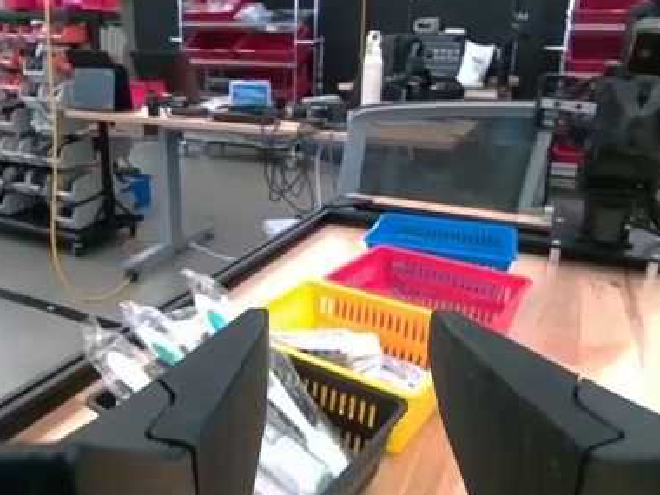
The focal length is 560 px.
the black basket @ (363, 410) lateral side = right
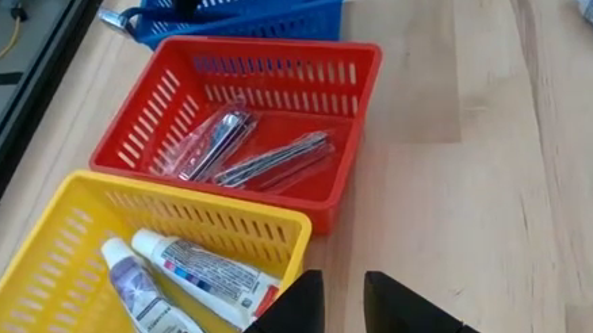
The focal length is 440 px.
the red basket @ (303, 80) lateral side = left
